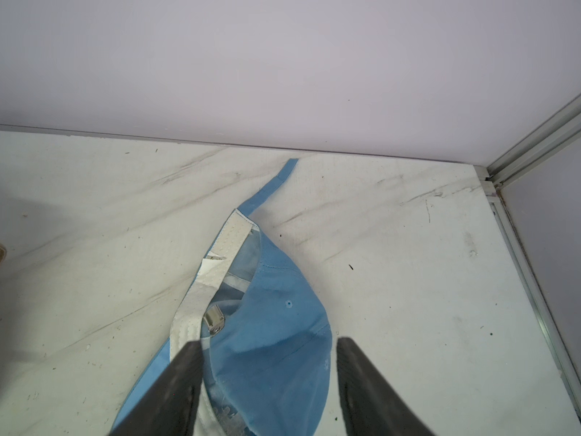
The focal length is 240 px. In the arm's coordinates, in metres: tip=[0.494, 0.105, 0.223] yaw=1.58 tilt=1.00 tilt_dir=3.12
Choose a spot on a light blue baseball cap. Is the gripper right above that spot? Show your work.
Light blue baseball cap: at (274, 339)
Going straight down, the gripper lands at: (258, 362)
Error right in the image ≈ 0.013 m
Error up in the image ≈ 0.017 m
Image right, in the arm's axes = (cos(yaw), sin(yaw)) = (cos(1.58), sin(1.58)) = (-0.009, 1.000)
Image up, in the arm's axes = (-sin(yaw), cos(yaw)) = (-1.000, -0.009)
Move = error right × image right + error up × image up = 0.013 × (-0.009, 1.000) + 0.017 × (-1.000, -0.009) = (-0.017, 0.013) m
New position = tip + move = (0.494, 0.105) + (-0.017, 0.013) = (0.477, 0.118) m
Distance to move = √((-0.017)² + 0.013²) = 0.021 m
Lined up (within 0.02 m)? 0.021 ≥ 0.02, so no
